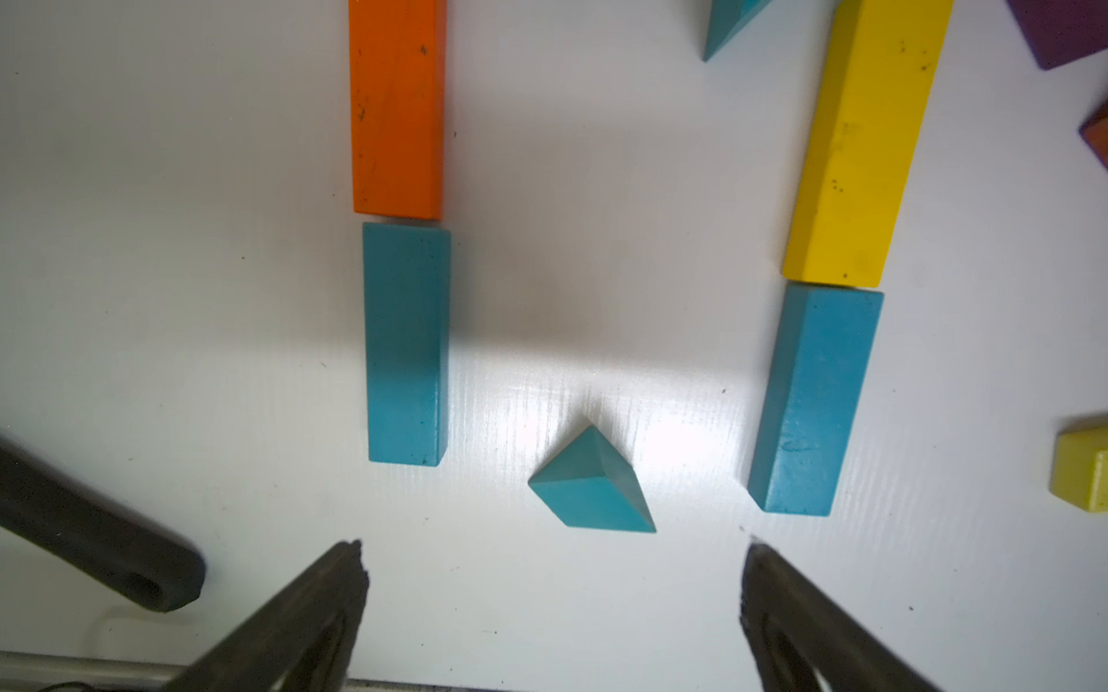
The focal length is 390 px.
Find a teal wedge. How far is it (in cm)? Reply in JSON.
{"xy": [590, 485], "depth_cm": 14.2}
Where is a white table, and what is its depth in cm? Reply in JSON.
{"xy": [180, 301], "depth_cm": 16.1}
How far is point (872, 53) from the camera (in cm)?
12.7
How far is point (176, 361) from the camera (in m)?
0.166
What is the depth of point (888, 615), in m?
0.191
